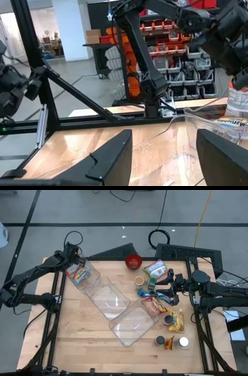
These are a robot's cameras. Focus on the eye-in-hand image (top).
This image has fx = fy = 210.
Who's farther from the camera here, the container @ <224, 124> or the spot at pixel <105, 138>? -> The spot at pixel <105, 138>
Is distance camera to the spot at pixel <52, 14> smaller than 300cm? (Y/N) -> N
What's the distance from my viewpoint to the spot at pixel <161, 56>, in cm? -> ~268.6cm
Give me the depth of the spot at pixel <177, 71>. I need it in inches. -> ~104.4in
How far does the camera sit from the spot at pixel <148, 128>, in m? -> ~0.715m
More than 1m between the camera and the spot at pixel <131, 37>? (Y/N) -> N
